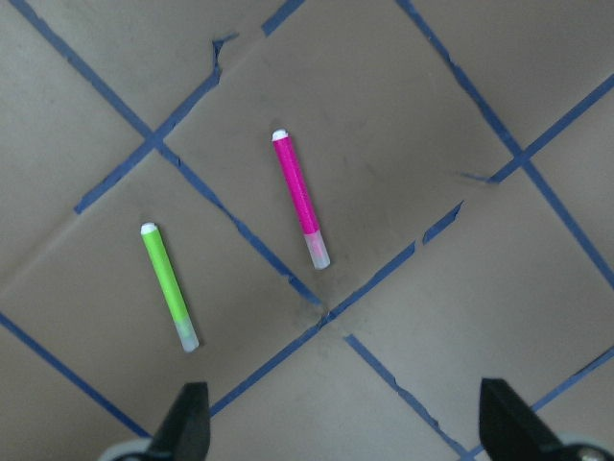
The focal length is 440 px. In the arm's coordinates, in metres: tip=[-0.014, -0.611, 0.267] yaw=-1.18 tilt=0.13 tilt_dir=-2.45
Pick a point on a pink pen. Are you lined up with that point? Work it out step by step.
Pink pen: at (282, 143)
Going straight down, the gripper lands at: (311, 234)
Offset right in the picture ≈ -0.024 m
Offset up in the picture ≈ 0.083 m
Picture right, in the arm's axes = (cos(yaw), sin(yaw)) = (cos(-1.18), sin(-1.18)) = (0.381, -0.925)
Picture up, in the arm's axes = (-sin(yaw), cos(yaw)) = (0.925, 0.381)
Move = offset right × picture right + offset up × picture up = -0.024 × (0.381, -0.925) + 0.083 × (0.925, 0.381) = (0.068, 0.054) m
New position = tip + move = (-0.014, -0.611) + (0.068, 0.054) = (0.054, -0.557) m
Distance to move = √(0.068² + 0.054²) = 0.087 m
Lined up (within 0.02 m)? 0.087 ≥ 0.02, so no
